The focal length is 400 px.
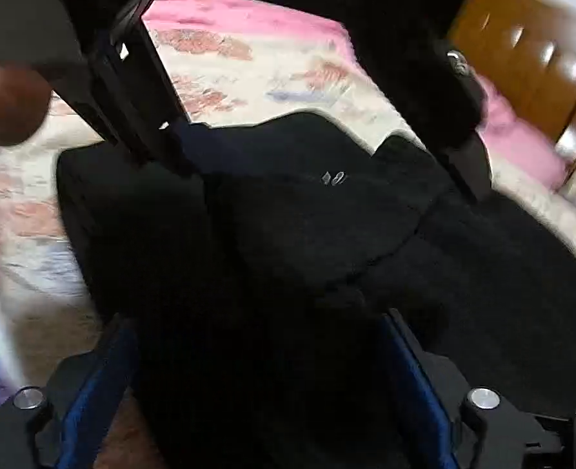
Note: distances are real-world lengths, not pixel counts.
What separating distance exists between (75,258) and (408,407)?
179 millimetres

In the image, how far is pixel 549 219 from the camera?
15.79 inches

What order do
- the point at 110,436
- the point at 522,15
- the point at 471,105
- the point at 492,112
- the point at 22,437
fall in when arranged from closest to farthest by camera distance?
the point at 22,437, the point at 471,105, the point at 110,436, the point at 492,112, the point at 522,15

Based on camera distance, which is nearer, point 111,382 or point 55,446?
point 55,446

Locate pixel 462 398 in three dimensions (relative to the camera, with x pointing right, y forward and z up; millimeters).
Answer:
(38, 75, -35)

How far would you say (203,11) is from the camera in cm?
101.1

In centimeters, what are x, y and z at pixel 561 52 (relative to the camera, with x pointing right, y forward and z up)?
(117.6, 125.4, 73.9)

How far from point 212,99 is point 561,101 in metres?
1.55

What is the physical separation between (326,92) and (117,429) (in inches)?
21.03

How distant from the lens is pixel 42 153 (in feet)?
0.85

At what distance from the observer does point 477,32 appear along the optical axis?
1491 mm

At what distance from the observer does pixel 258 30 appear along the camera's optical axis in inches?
38.70

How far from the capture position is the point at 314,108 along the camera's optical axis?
0.49 m

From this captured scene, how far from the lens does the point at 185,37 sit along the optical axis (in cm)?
52.3

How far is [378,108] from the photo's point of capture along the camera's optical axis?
0.55m

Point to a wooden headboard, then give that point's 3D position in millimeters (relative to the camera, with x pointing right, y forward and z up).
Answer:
(544, 50), at (1114, 1306, 759)

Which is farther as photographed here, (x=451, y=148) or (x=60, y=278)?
(x=60, y=278)

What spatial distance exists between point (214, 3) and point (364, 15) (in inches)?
52.29
